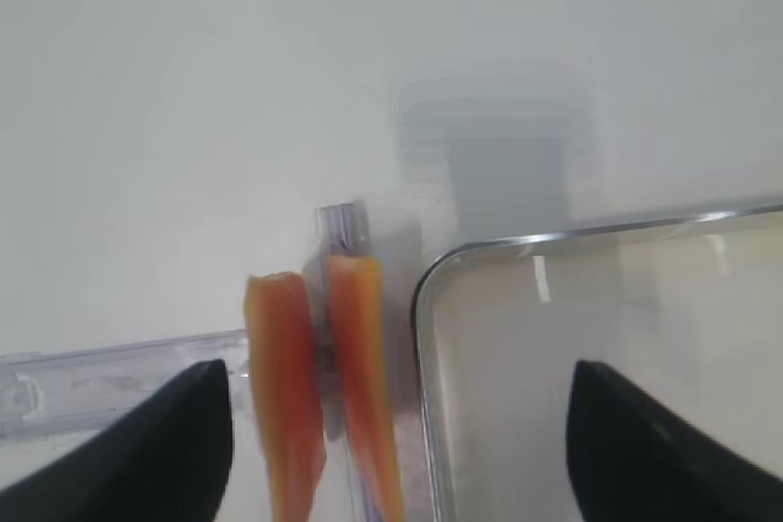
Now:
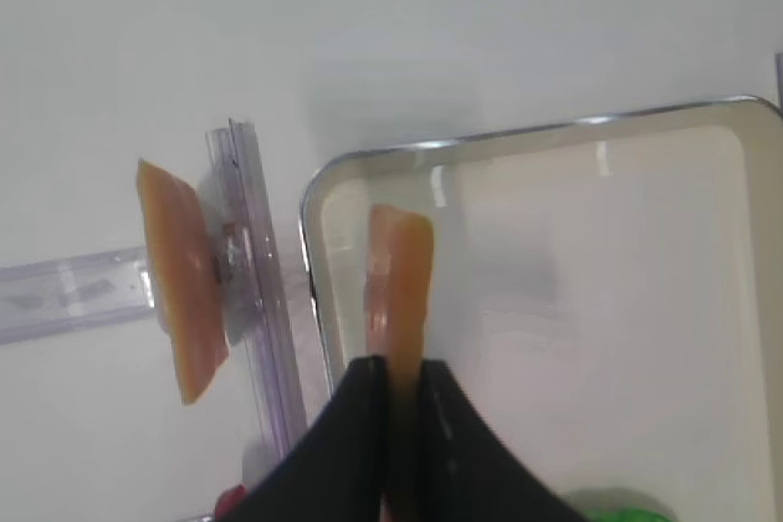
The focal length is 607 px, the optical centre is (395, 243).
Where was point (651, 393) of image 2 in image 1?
out of view
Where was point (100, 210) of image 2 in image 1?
[202, 290]
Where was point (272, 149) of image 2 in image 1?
[385, 230]
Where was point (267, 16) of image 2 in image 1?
[387, 86]
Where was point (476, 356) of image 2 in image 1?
hidden
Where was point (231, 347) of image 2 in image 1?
[329, 445]
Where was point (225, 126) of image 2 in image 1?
[336, 204]
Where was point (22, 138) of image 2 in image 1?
[130, 213]
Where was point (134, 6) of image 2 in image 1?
[249, 76]
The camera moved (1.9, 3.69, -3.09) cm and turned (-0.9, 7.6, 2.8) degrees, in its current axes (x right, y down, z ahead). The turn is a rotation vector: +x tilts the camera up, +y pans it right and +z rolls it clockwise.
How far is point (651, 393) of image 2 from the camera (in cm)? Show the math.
Same point in image 1: out of view, so can't triangulate
Depth ~ 33.6 cm
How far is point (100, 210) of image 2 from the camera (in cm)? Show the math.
Same point in image 1: (202, 290)
Lens distortion: small
Without the rotation = (202, 290) rotated by (0.9, -7.6, -2.8) degrees = (112, 295)
Parallax in y = 295 - 210 = 85 px
Pixels from centre = 295 - 243 = 52 px
Depth = (focal length * move down - pixels from centre * move ahead) / parallax = (607 * 3.69 - 52 * (-3.09)) / 85 = (2239.83 - (-160.68)) / 85 = 2400.51 / 85 = 28.2 cm
